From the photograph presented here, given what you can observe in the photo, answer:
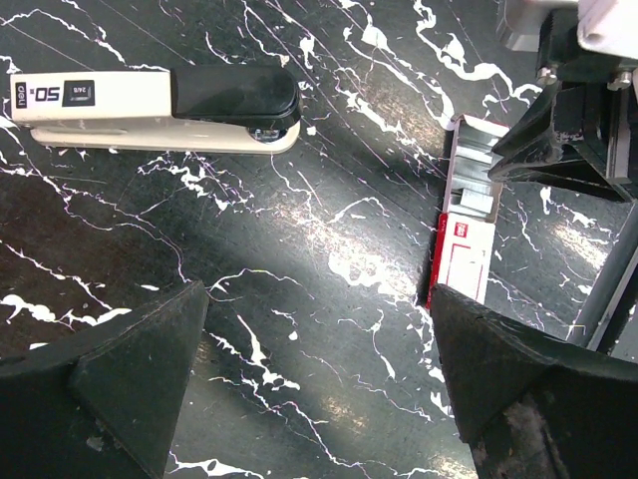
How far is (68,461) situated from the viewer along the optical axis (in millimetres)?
72

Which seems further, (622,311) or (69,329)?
(622,311)

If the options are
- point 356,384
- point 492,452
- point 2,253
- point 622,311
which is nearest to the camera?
point 492,452

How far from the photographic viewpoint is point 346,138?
0.865ft

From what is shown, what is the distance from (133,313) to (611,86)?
146 millimetres

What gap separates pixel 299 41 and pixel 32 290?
0.737 feet

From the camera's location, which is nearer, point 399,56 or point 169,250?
point 169,250

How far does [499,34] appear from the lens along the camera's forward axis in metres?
0.126

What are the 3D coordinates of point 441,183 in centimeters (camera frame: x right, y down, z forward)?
(8.7, -4.3, 28.0)

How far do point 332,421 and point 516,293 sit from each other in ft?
0.551

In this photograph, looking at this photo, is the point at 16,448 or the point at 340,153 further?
the point at 340,153

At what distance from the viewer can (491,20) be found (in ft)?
0.938

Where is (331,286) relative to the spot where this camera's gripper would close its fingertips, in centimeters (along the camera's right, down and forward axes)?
(0.9, 1.0, 11.4)

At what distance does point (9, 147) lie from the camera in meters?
0.220

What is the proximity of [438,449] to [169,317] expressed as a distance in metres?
0.250

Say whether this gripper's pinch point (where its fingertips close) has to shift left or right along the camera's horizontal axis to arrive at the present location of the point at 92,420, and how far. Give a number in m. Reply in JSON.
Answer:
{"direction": "left", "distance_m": 0.044}

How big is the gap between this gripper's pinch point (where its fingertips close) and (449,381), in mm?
56

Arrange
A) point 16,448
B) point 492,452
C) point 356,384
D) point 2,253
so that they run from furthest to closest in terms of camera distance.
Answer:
point 356,384 → point 2,253 → point 492,452 → point 16,448

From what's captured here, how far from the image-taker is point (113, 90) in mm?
191

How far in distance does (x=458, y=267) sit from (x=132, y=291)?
8.39 inches

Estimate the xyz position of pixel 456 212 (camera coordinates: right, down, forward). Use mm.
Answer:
(97, -22, 278)

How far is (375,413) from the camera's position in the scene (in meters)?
0.273

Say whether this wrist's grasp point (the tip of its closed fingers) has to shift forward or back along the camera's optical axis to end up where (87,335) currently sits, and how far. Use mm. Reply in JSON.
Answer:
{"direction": "back", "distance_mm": 58}

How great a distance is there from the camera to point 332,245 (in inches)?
10.36

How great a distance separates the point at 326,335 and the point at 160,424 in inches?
6.37

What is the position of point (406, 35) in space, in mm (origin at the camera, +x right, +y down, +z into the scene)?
(60, -146, 271)

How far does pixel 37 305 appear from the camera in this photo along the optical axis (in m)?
0.224
